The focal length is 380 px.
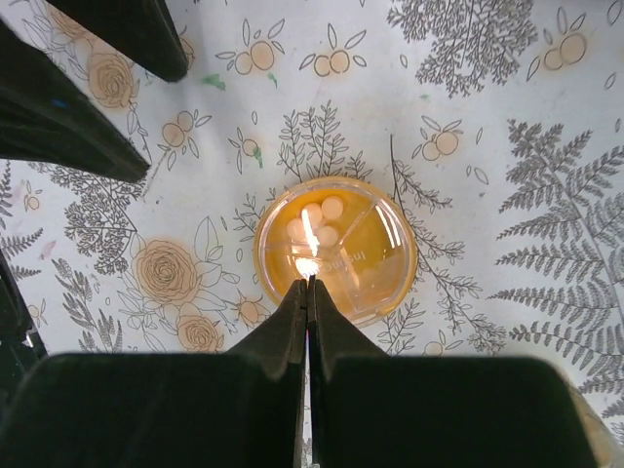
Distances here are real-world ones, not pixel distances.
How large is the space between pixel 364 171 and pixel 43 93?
0.129 m

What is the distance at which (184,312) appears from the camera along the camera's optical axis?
22.3 cm

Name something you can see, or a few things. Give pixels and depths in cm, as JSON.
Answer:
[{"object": "orange dish", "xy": [336, 249], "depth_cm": 18.0}]

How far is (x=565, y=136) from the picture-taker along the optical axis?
0.535ft

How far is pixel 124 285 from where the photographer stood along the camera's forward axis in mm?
226

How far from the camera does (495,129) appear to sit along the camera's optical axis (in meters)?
0.168

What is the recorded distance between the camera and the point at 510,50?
6.26 inches

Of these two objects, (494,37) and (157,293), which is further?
(157,293)

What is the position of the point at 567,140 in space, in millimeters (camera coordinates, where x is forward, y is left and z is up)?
(163, -110, 42)

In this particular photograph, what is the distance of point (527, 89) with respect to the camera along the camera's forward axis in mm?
161

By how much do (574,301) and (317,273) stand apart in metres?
0.123

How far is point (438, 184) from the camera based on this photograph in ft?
0.585

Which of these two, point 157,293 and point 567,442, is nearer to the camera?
point 567,442

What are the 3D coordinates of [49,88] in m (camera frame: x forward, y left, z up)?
(0.092, 0.064, 0.036)

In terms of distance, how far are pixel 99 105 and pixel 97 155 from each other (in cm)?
10.1

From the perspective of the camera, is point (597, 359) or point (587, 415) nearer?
point (587, 415)

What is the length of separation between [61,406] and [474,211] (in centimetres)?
17.8

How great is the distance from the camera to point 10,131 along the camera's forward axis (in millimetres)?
112
